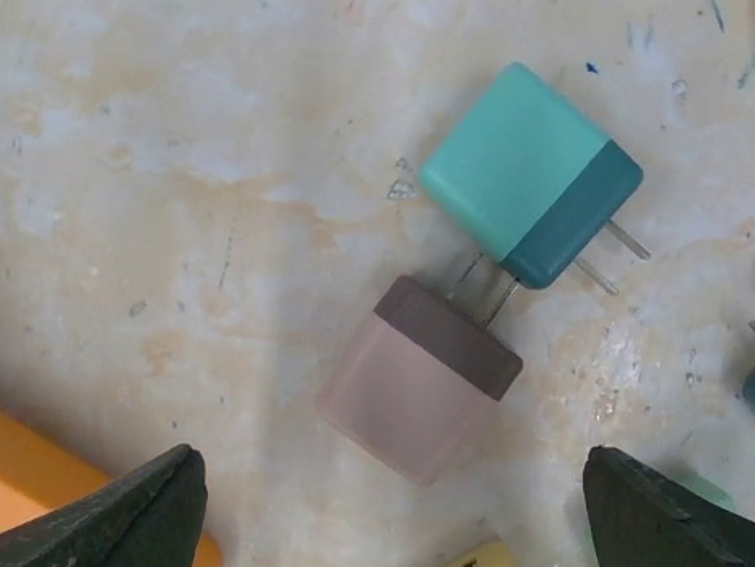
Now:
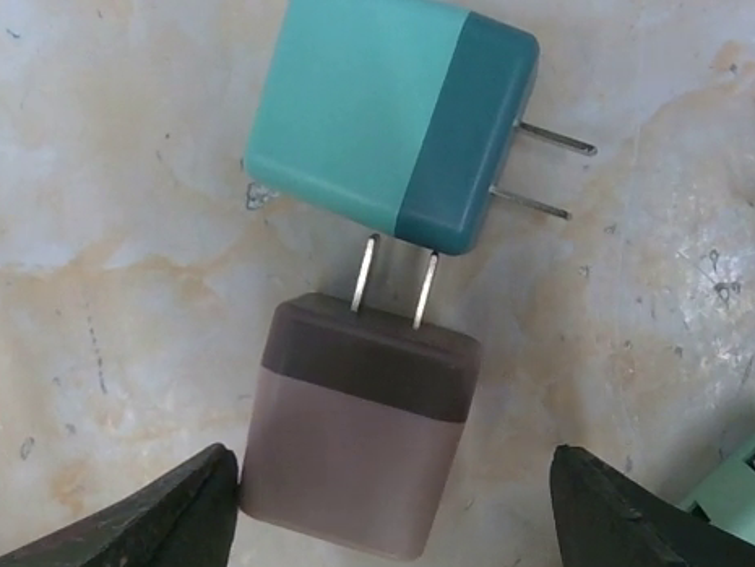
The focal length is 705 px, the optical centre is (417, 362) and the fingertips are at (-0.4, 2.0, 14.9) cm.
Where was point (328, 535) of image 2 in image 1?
[375, 449]
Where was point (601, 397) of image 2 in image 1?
[585, 422]
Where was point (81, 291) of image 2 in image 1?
[235, 207]
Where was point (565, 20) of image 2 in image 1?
[657, 159]
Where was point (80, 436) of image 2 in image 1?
[186, 314]
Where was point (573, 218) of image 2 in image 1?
[614, 293]
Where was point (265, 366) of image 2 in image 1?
[377, 313]
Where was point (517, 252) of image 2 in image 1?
[564, 301]
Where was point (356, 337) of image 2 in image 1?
[453, 317]
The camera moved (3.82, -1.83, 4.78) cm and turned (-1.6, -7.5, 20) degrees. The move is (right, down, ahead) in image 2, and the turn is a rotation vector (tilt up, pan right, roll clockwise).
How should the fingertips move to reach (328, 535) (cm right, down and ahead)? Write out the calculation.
Same point in image 1: (375, 449)
Lens distortion: small
With the camera's turn undone = (375, 449) rotated by (1.6, 7.5, -20) degrees = (494, 423)
Parallax in x = 494 - 328 = 166 px
Pixels from centre = 494 - 417 = 77 px
Depth = (focal length · move right - pixels from centre · move ahead) / parallax = (705 · 3.82 - 77 · 4.78) / 166 = (2693.1 - 368.06) / 166 = 2325.04 / 166 = 14.0 cm
Right of the camera = (x - centre x) · depth / focal length = (328 - 417) · 14.0 / 705 = -1.8 cm
Down from the camera = (y - centre y) · depth / focal length = (535 - 362) · 14.0 / 705 = 3.4 cm
From the fingertips = (right, down, depth) - fingertips = (-1.8, 3.4, 14.0) - (-0.4, 2.0, 14.9) = (-1.4, 1.4, -0.9) cm
If I closed now, would that point be between the fingertips? yes
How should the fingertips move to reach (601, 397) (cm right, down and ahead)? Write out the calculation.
Same point in image 1: (585, 422)
Lens distortion: small
With the camera's turn undone = (585, 422) rotated by (1.6, 7.5, -20) degrees = (692, 325)
Parallax in x = 692 - 601 = 91 px
Pixels from centre = 692 - 417 = 275 px
Depth = (focal length · move right - pixels from centre · move ahead) / parallax = (705 · 3.82 - 275 · 4.78) / 91 = (2693.1 - 1314.5) / 91 = 1378.6 / 91 = 15.1 cm
Right of the camera = (x - centre x) · depth / focal length = (601 - 417) · 15.1 / 705 = 3.9 cm
Down from the camera = (y - centre y) · depth / focal length = (397 - 362) · 15.1 / 705 = 0.7 cm
From the fingertips = (right, down, depth) - fingertips = (3.9, 0.7, 15.1) - (-0.4, 2.0, 14.9) = (4.3, -1.3, 0.2) cm
If I closed now, would that point be between the fingertips? maybe
